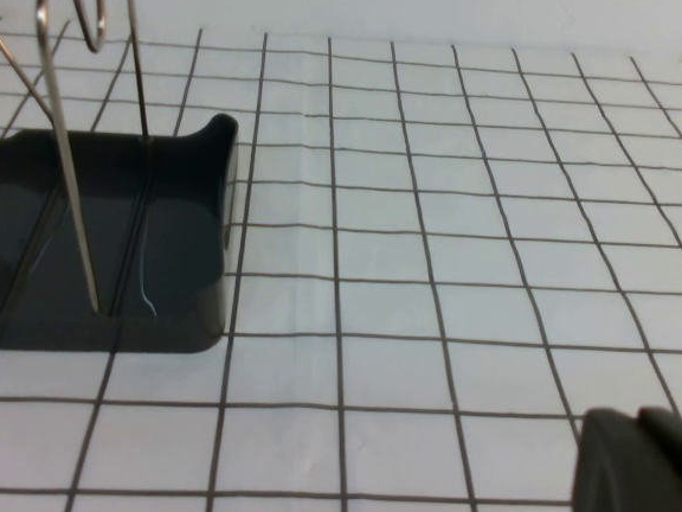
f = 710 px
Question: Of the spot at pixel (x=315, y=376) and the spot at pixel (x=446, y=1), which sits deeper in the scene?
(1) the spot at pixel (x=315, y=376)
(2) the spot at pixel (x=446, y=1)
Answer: (2)

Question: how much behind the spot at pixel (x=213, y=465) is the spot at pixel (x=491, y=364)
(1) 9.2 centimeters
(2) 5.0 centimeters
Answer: (2)

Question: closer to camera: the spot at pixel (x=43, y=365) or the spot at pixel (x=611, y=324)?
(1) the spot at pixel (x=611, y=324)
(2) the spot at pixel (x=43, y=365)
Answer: (2)

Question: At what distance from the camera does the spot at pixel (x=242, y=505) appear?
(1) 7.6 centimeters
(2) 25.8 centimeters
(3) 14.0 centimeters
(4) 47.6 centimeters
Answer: (2)

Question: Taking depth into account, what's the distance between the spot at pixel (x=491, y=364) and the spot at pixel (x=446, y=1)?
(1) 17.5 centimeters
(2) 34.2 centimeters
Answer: (2)

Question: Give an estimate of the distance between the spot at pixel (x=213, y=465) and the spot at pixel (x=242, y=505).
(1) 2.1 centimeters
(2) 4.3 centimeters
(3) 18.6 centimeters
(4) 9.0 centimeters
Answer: (1)

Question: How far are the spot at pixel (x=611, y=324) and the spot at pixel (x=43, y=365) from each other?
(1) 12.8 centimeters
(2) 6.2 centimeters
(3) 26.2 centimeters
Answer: (3)

